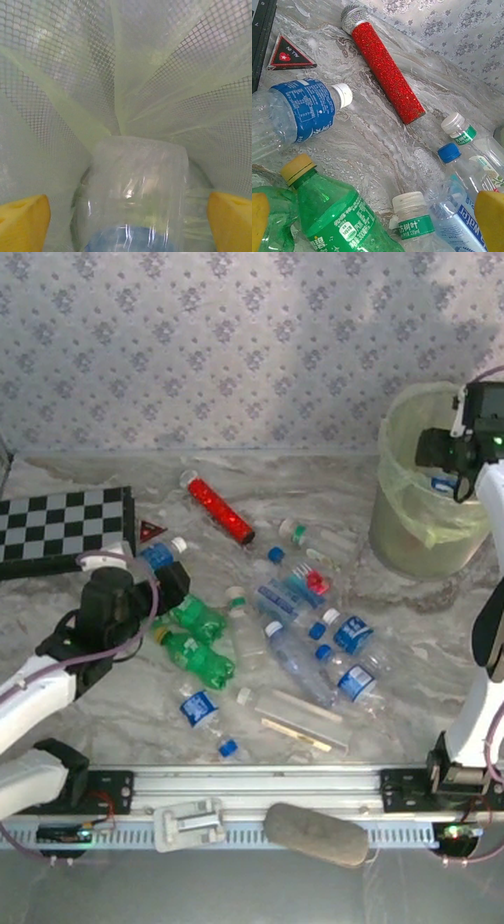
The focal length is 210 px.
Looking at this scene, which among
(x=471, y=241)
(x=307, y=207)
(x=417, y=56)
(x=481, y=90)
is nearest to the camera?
(x=307, y=207)

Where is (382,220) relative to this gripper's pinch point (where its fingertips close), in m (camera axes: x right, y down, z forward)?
(0.010, 0.082, 0.162)

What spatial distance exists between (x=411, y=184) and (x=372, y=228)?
0.445 ft

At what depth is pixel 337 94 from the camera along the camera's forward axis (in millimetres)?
241

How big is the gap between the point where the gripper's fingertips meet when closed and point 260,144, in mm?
123

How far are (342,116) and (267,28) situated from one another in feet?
0.464

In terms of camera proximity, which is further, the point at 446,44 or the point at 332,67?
the point at 446,44

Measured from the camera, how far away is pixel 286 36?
0.967 ft

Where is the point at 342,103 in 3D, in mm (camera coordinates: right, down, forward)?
(-42, -27, 248)

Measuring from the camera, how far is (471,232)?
0.249m

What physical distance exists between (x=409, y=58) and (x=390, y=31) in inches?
3.03

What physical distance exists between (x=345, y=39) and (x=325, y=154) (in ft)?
0.732

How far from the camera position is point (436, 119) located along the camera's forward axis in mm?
411

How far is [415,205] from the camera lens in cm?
24.5

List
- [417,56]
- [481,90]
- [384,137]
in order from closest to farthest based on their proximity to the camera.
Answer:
[384,137], [417,56], [481,90]

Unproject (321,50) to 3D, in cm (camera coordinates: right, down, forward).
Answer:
(-9.0, -12.0, 32.3)

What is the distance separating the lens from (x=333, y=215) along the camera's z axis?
17.0cm

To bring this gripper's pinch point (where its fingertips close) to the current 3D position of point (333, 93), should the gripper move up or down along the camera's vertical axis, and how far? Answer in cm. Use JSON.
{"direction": "up", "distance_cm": 7.3}

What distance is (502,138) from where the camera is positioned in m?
0.485

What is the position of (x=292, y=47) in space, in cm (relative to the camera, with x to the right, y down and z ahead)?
(-12.1, -11.1, 28.4)

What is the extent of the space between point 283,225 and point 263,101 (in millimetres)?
105

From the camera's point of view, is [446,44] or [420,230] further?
[446,44]

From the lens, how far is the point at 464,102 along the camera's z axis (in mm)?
506

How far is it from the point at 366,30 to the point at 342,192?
27.1 cm

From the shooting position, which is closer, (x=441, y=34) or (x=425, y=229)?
(x=425, y=229)

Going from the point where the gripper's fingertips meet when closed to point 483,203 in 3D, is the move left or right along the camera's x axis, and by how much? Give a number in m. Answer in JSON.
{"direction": "right", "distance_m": 0.048}

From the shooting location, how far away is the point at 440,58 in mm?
540
